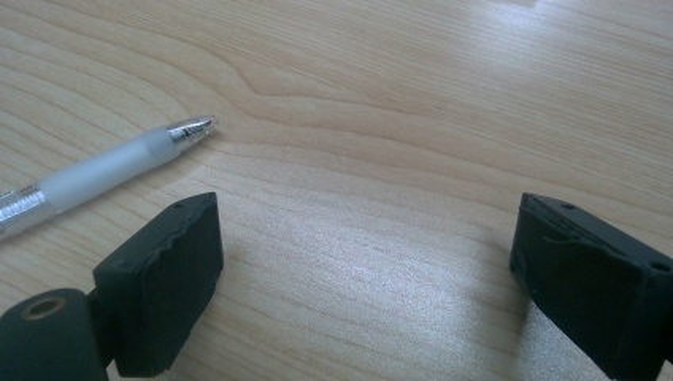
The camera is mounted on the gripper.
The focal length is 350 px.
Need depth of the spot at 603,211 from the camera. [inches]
4.3 in
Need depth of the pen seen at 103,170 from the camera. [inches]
4.2 in
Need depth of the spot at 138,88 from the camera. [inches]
5.3 in
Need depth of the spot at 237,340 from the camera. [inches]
3.6 in
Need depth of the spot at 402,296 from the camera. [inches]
3.8 in
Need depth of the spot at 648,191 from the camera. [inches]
4.4 in
